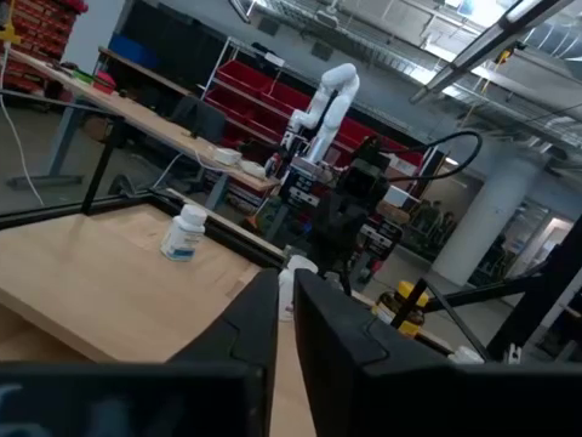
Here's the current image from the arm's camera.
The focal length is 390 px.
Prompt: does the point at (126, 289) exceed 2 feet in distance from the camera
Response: no

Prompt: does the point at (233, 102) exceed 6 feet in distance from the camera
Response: yes

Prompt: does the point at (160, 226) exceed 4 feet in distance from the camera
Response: no

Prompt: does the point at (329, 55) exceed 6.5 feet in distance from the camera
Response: yes

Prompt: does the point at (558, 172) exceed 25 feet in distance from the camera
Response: no

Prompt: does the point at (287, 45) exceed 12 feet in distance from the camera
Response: yes

